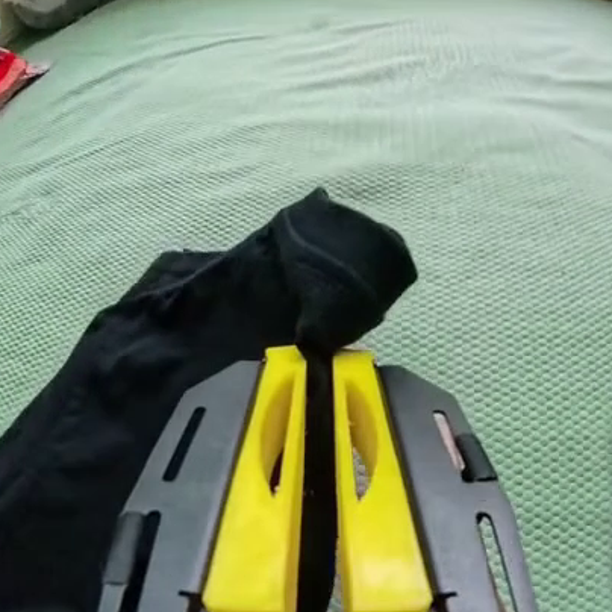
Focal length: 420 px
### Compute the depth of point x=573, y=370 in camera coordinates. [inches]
Point x=573, y=370 sits about 10.9 in away.

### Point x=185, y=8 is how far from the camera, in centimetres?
It's 96.9 cm away.

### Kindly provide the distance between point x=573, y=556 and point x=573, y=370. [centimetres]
That's roughly 13.6 cm.

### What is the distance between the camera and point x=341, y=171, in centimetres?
I'd estimate 43.8 cm.

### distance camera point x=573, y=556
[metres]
Maybe 0.206 m.

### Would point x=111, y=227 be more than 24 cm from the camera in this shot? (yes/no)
Yes

